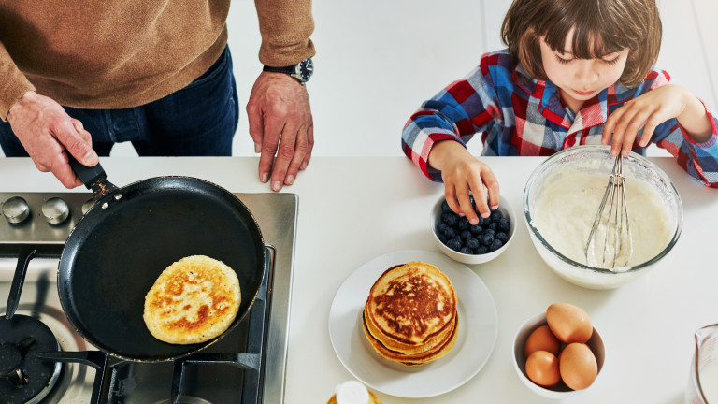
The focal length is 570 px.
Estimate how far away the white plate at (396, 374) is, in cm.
99.3
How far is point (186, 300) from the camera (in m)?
0.998
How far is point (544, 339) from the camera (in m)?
0.897
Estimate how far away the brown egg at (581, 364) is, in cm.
84.6
